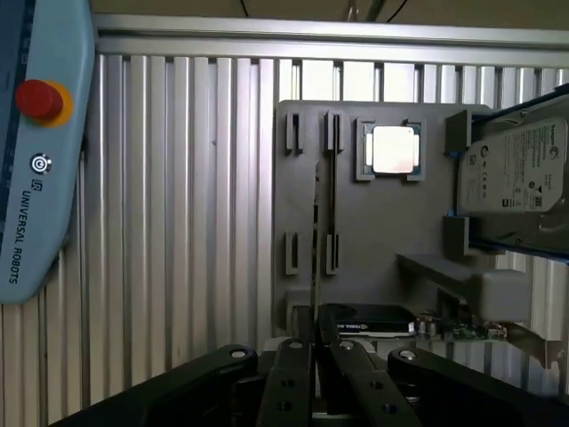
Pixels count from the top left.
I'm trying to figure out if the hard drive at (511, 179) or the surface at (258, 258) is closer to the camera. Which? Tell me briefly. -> Should be the hard drive at (511, 179).
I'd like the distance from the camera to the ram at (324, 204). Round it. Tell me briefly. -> 33 centimetres from the camera.
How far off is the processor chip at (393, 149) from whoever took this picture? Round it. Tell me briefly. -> 32 centimetres.
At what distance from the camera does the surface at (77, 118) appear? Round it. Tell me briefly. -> Around 29 centimetres.
